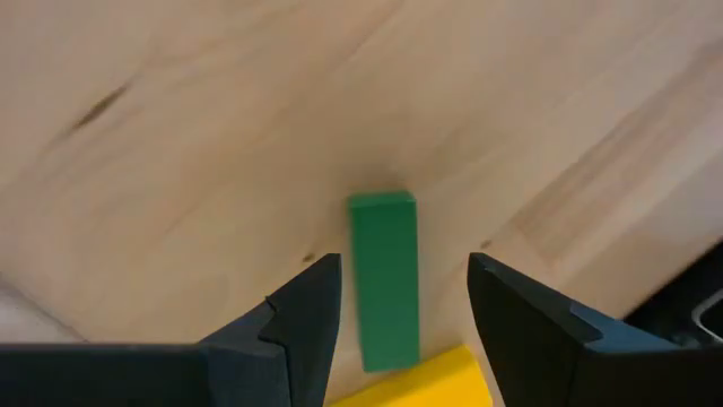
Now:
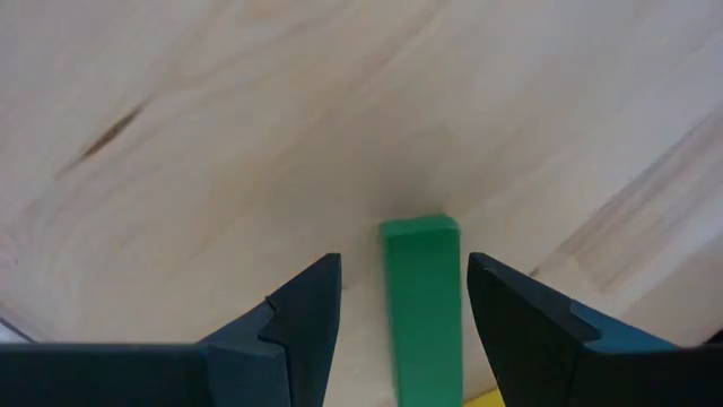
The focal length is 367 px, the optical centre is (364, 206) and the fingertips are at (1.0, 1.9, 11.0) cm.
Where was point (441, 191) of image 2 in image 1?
[401, 168]
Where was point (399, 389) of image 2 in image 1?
[362, 349]
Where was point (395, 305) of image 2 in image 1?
[358, 269]
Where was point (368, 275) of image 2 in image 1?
[336, 241]
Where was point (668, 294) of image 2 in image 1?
[605, 265]
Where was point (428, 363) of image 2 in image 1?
[388, 323]
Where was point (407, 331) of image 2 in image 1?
[368, 293]
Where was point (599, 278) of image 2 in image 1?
[544, 252]
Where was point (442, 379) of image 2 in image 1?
[400, 337]
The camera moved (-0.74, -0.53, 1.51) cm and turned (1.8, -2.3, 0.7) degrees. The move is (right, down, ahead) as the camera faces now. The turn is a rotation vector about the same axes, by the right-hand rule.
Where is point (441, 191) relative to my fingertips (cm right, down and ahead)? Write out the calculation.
In image 1: (401, 168)
Lens distortion: small
With the camera's turn undone = (401, 168) rotated by (-1.8, 2.3, -0.7) degrees = (415, 179)
Disparity in x = 415 - 441 = -26 px
Pixels from centre = 415 - 364 = 51 px
Depth = (focal length · move right - pixels from centre · move ahead) / disparity = (367 · (-0.74) - 51 · 1.51) / (-26) = (-271.58 - 77.01) / (-26) = -348.59 / (-26) = 13.4 cm
Right of the camera = (x - centre x) · depth / focal length = (441 - 364) · 13.4 / 367 = 2.8 cm
Down from the camera = (y - centre y) · depth / focal length = (191 - 206) · 13.4 / 367 = -0.5 cm
Offset = (right, down, depth) - fingertips = (2.8, -0.5, 13.4) - (1.0, 1.9, 11.0) = (1.8, -2.4, 2.4) cm
Is that point where the fingertips would close? no
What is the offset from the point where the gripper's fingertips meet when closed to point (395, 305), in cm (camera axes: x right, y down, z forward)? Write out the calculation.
In image 1: (358, 269)
Lens distortion: small
With the camera's turn undone = (358, 269) rotated by (-1.8, 2.3, -0.7) degrees = (374, 281)
Disparity in y = 281 - 305 = -24 px
Pixels from centre = 281 - 206 = 75 px
Depth = (focal length · move down - pixels from centre · move ahead) / disparity = (367 · (-0.53) - 75 · 1.51) / (-24) = (-194.51 - 113.25) / (-24) = -307.76 / (-24) = 12.8 cm
Right of the camera = (x - centre x) · depth / focal length = (395 - 364) · 12.8 / 367 = 1.1 cm
Down from the camera = (y - centre y) · depth / focal length = (305 - 206) · 12.8 / 367 = 3.5 cm
Offset = (right, down, depth) - fingertips = (1.1, 3.5, 12.8) - (1.0, 1.9, 11.0) = (0.1, 1.6, 1.8) cm
Is that point where the fingertips would close? no
